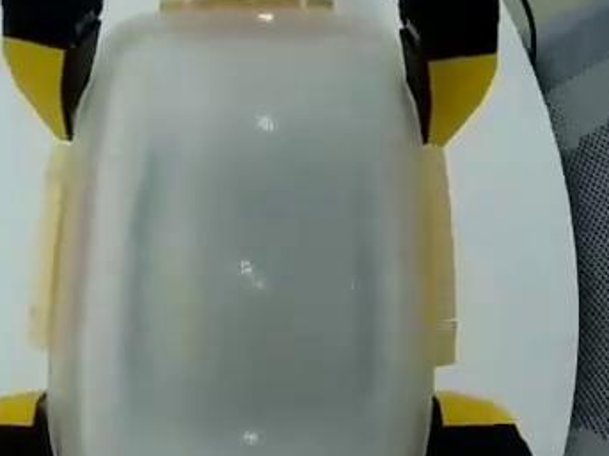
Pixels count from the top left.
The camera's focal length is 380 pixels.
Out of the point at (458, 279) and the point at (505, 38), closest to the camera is the point at (458, 279).
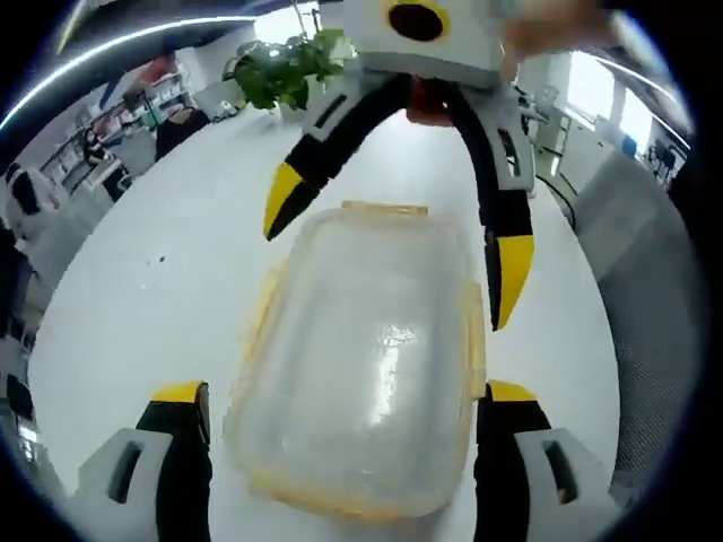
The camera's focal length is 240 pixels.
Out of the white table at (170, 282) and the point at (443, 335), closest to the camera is the point at (443, 335).
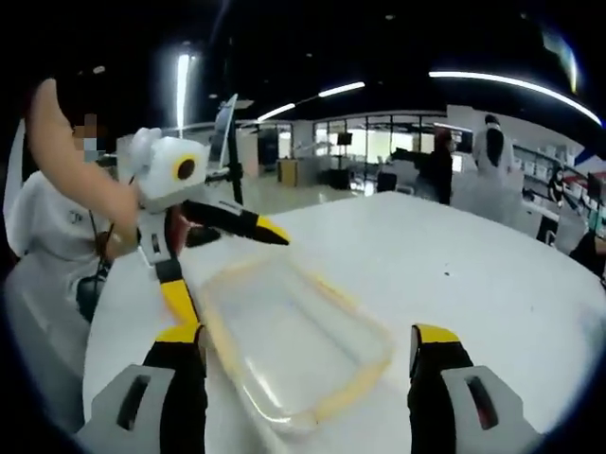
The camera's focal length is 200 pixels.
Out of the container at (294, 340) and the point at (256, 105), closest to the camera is the container at (294, 340).
